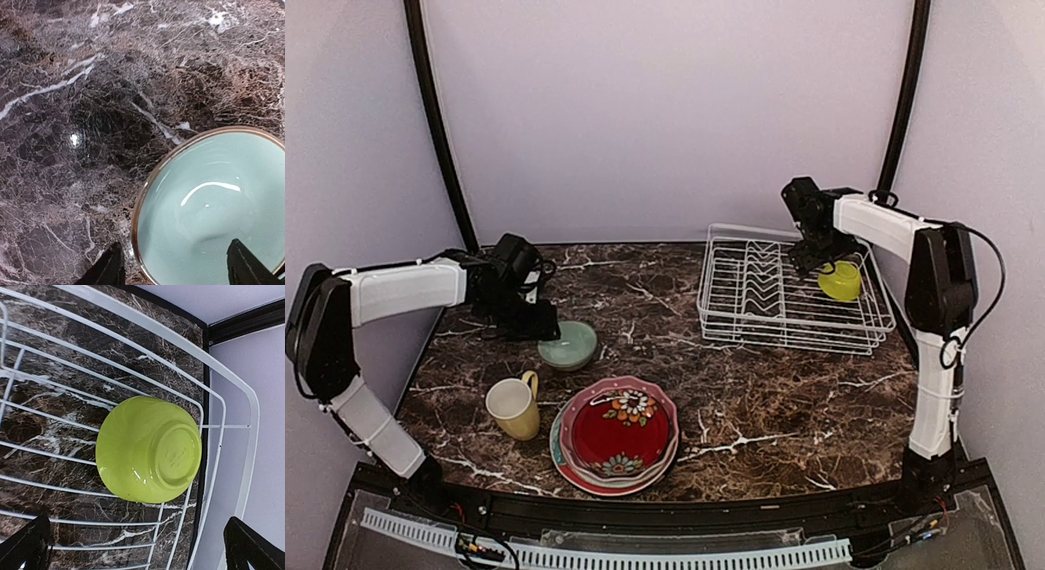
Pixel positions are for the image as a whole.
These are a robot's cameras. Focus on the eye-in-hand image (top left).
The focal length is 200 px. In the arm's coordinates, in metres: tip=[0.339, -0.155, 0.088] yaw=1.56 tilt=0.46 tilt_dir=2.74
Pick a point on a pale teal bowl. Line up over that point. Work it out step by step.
Pale teal bowl: at (224, 202)
Where the gripper would land: (159, 208)
Error right in the picture ≈ 0.045 m
Error up in the picture ≈ 0.009 m
Picture right, in the arm's axes = (cos(yaw), sin(yaw)) = (cos(1.56), sin(1.56)) = (0.011, 1.000)
Picture up, in the arm's axes = (-sin(yaw), cos(yaw)) = (-1.000, 0.011)
Move = error right * picture right + error up * picture up = 0.045 * (0.011, 1.000) + 0.009 * (-1.000, 0.011) = (-0.009, 0.045) m
Goal = tip + move = (0.339, -0.155) + (-0.009, 0.045) = (0.330, -0.110) m
Distance to move = sqrt((-0.009)^2 + 0.045^2) = 0.046 m
Already lined up (within 0.02 m)? 0.046 >= 0.02, so no
